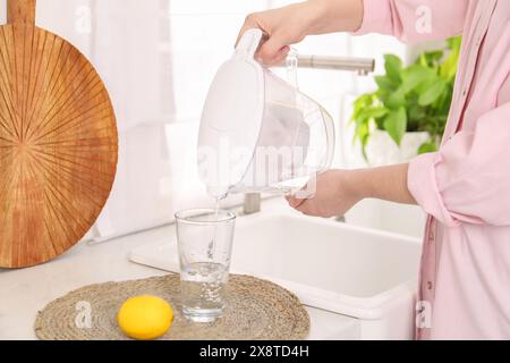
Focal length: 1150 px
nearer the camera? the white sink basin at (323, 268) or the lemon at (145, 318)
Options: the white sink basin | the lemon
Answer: the lemon
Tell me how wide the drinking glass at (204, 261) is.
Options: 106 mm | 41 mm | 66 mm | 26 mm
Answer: 66 mm
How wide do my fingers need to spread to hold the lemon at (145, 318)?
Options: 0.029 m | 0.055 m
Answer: 0.055 m
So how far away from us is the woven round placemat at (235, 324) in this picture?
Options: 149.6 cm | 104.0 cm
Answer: 149.6 cm
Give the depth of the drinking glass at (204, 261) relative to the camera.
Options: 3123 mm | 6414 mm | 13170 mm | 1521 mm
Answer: 1521 mm
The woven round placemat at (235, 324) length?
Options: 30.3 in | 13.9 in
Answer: 13.9 in
